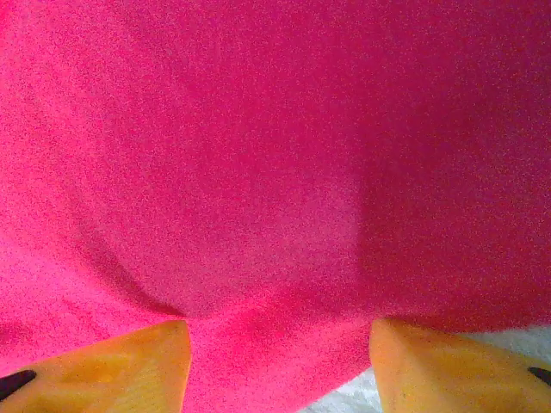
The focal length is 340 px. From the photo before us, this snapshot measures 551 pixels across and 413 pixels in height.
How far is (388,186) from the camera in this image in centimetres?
7.3

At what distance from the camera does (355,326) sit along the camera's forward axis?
0.301 ft

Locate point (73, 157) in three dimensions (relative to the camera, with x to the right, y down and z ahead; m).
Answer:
(-0.060, -0.015, 0.098)

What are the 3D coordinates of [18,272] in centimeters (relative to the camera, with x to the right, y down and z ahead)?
(-9.2, 2.3, 11.9)

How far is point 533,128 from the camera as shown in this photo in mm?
60

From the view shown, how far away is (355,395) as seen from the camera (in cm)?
11.0

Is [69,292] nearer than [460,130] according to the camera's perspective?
No

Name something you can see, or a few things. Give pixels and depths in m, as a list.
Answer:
- red fabric (258, 189): 0.085 m

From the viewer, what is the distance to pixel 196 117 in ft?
0.27

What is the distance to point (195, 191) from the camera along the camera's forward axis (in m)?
0.09

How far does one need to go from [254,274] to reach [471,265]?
2.13 inches

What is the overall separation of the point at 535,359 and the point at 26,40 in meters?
0.14

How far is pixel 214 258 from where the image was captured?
97 mm

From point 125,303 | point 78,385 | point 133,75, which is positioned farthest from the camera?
point 125,303

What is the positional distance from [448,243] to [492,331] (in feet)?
0.08

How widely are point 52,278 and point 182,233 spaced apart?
0.189 feet

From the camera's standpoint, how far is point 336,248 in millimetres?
84

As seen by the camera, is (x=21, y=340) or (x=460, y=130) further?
(x=21, y=340)
